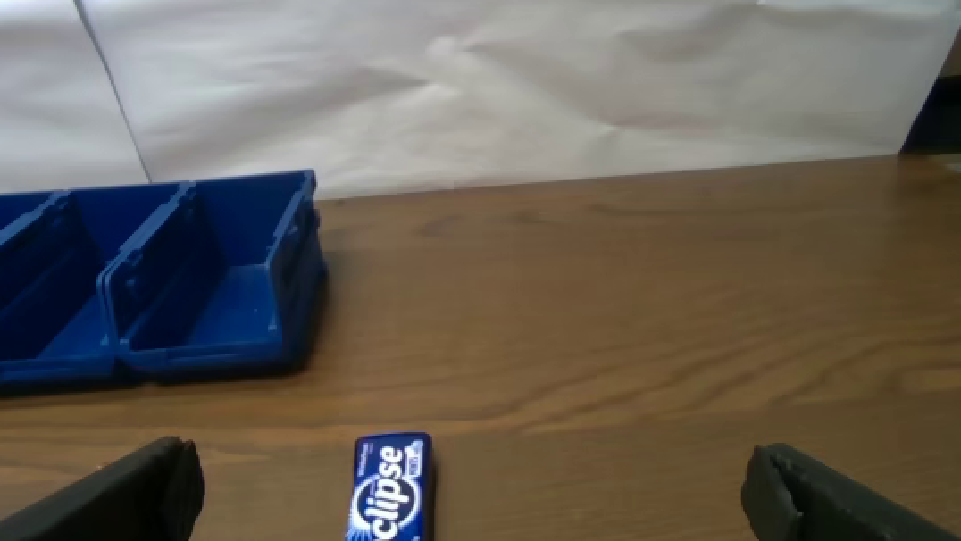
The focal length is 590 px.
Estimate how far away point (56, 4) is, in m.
0.49
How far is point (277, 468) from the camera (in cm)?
31.1
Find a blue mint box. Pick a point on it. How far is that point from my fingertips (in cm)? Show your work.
Where the fingertips would meet: pixel (480, 444), depth: about 9.9 cm
Blue mint box: pixel (393, 490), depth: about 25.9 cm
Ahead = object depth - fingertip depth = 25.9 - 9.9 = 16.0 cm
Right of the fingertips: about -3.8 cm
Down from the fingertips: about 7.0 cm
Distance = sqrt(ahead^2 + right^2 + down^2) = sqrt(16.0^2 + (-3.8)^2 + 7.0^2) = 17.9 cm
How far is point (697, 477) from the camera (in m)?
0.29
